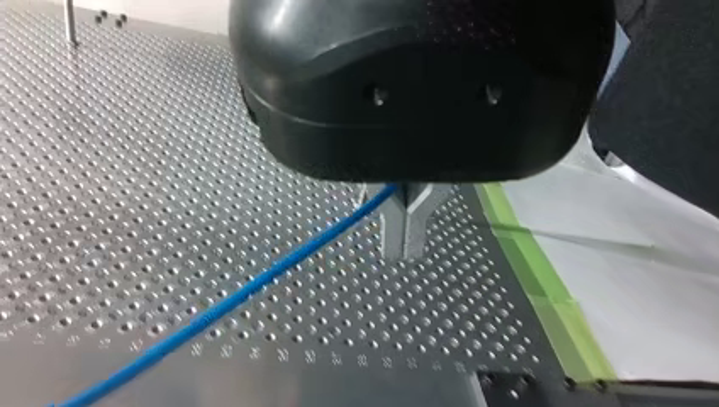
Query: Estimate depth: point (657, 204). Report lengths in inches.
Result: 30.1 in
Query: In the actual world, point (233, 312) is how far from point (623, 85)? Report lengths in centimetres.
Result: 82.8 cm
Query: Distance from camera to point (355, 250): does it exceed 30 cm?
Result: yep
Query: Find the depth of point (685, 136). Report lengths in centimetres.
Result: 80.4 cm
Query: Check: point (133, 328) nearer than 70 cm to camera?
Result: yep
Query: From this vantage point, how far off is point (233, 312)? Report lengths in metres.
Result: 0.397 m
